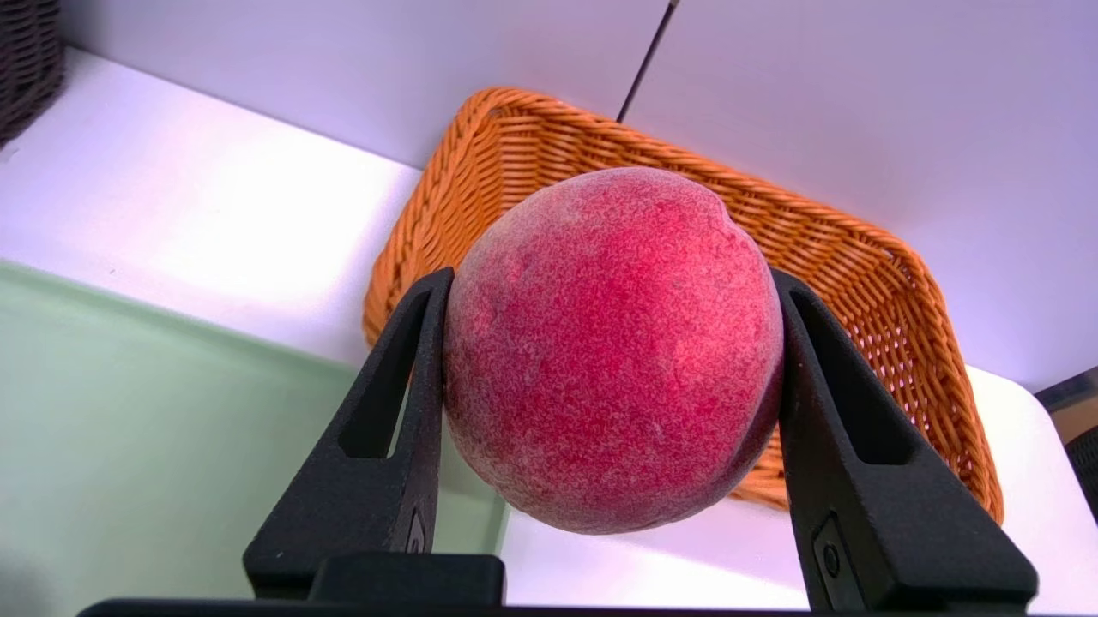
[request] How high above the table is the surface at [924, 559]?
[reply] Approx. 21.5 centimetres.
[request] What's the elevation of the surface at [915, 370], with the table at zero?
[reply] Approx. 7.3 centimetres.
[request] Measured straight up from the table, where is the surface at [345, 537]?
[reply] Approx. 19.4 centimetres.
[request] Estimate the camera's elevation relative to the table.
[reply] Approx. 27.0 centimetres.
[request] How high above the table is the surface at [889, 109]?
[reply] Approx. 15.4 centimetres.
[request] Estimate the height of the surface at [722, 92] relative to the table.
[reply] Approx. 12.9 centimetres.
